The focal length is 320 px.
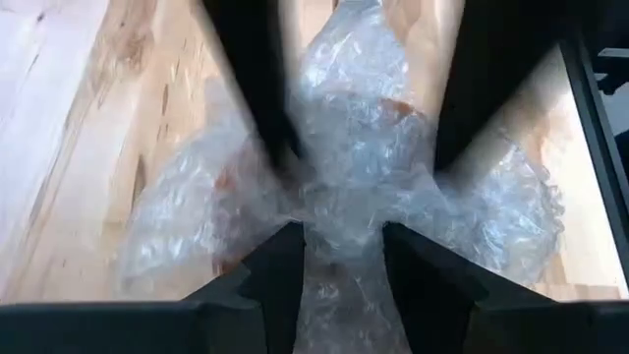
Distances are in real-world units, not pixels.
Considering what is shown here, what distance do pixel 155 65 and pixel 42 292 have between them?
125 mm

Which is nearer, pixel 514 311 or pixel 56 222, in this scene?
pixel 514 311

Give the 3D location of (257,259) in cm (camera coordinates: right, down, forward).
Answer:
(-1.4, 1.8, 7.5)

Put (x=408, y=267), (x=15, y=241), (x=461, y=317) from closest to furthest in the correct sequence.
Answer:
(x=461, y=317) < (x=408, y=267) < (x=15, y=241)

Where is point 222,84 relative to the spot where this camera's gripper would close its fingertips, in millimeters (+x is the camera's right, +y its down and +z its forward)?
(-62, -71, 63)

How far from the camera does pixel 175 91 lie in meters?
0.17

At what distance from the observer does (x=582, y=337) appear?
0.04 m

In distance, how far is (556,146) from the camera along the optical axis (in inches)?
6.50

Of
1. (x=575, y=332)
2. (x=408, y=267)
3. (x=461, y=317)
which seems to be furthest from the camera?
(x=408, y=267)

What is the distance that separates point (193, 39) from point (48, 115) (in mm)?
86

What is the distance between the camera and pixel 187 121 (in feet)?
0.55

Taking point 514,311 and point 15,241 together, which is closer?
point 514,311

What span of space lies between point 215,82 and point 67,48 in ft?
0.29

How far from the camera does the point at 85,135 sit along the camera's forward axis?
16.4 cm

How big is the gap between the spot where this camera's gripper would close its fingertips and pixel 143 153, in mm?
116

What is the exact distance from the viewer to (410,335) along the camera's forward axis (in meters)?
0.08

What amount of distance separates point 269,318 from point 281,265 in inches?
0.54

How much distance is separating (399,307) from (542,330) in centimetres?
5.2

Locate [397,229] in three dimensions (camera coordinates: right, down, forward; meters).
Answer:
(0.024, 0.015, 0.097)

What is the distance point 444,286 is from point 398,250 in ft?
0.08

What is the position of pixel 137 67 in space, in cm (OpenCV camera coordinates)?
(-10.1, -6.3, 17.7)

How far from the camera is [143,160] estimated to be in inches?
6.31

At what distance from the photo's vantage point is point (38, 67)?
0.574 ft

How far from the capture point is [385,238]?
10.2cm

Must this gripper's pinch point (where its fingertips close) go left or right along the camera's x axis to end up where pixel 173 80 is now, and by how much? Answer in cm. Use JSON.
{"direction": "left", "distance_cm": 8.9}

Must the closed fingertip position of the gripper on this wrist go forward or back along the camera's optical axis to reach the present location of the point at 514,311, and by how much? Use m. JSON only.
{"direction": "back", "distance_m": 0.062}

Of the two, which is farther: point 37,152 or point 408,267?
point 37,152
